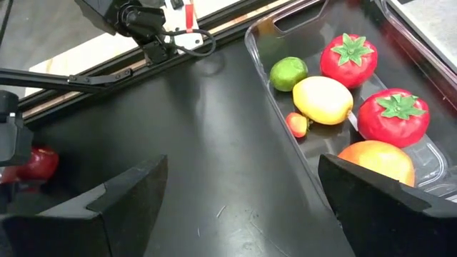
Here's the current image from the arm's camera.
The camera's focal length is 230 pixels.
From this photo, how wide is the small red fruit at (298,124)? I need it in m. 0.033 m
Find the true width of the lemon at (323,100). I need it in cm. 7.5 cm
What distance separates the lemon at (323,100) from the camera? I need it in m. 0.284 m
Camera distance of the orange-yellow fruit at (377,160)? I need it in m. 0.219 m
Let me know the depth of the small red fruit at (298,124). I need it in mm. 302 mm
